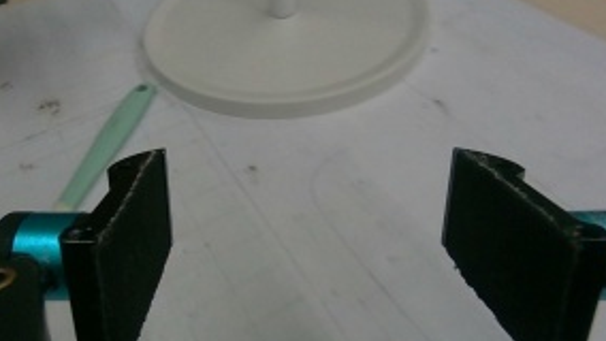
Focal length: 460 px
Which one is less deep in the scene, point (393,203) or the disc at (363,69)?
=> Point (393,203).
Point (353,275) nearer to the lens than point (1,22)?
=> Yes.
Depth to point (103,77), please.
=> 32.1 centimeters.
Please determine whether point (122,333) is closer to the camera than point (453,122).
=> Yes.
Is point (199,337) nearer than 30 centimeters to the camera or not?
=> Yes.
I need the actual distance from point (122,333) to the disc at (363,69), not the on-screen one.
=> 24.1 centimeters.
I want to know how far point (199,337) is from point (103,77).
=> 21.5 centimeters.
